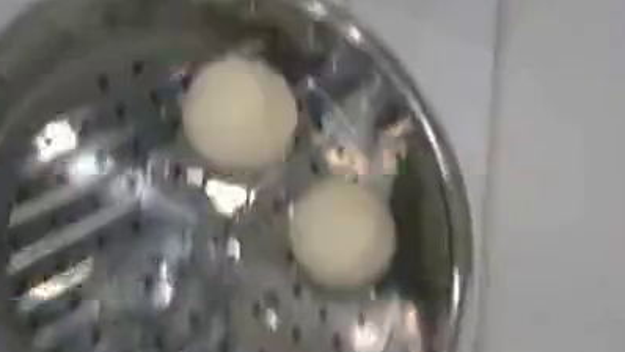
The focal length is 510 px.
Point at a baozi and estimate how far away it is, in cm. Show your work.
Pixel: (343, 236)
Edges: (343, 178), (343, 288)
Size in pixels = 288 - 178 = 110 px
Actual size ≈ 7.3 cm
Depth = focal length × actual size / size in pixels = 510 × 7.3 / 110 = 33.8 cm
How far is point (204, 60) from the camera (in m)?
0.352
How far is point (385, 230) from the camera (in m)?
0.329
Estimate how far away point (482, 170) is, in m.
0.633
